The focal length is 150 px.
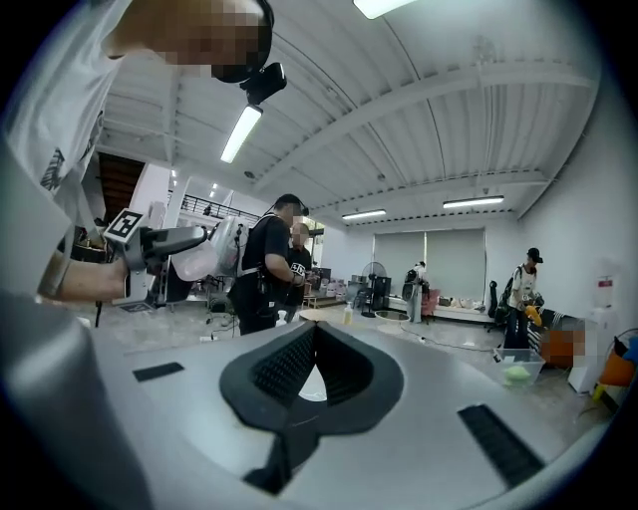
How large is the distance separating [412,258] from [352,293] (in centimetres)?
214.0

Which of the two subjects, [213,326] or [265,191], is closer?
[213,326]

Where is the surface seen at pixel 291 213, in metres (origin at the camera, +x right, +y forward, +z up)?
(-0.210, 1.124, 0.278)

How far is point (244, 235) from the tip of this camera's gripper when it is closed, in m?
0.903

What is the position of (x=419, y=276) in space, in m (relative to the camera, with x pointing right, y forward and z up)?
(2.325, 3.065, -0.621)

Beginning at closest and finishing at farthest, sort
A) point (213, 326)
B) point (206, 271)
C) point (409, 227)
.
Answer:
point (206, 271), point (213, 326), point (409, 227)

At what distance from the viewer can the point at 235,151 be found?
1.697 metres

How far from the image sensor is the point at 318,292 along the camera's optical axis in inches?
195.27

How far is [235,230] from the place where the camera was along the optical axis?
84.4 cm

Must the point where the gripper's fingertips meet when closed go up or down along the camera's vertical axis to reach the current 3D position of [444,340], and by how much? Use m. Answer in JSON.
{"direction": "down", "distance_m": 1.572}

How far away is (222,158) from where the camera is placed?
5.972ft

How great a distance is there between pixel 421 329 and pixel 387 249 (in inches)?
106.75

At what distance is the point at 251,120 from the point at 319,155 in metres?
1.210

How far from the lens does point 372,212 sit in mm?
3325

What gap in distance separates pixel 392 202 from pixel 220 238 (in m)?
3.663

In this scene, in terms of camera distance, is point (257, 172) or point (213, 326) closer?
point (213, 326)

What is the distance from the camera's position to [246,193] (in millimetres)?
3189

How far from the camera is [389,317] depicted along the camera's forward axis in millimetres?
2230

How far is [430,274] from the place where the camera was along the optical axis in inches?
144.47

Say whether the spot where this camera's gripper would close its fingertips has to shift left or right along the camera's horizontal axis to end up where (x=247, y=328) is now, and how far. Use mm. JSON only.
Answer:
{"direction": "left", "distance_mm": 465}

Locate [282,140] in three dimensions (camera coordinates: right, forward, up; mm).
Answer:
(-531, 1885, 1600)

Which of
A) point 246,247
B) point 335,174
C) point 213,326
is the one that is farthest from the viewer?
point 335,174

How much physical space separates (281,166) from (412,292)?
375.3cm

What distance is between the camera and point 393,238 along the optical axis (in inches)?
181.04

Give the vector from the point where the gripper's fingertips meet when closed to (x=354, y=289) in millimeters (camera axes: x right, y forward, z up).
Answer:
(1120, 4423, -1192)

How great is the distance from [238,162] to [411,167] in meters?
3.066

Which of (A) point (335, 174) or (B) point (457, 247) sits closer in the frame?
(A) point (335, 174)
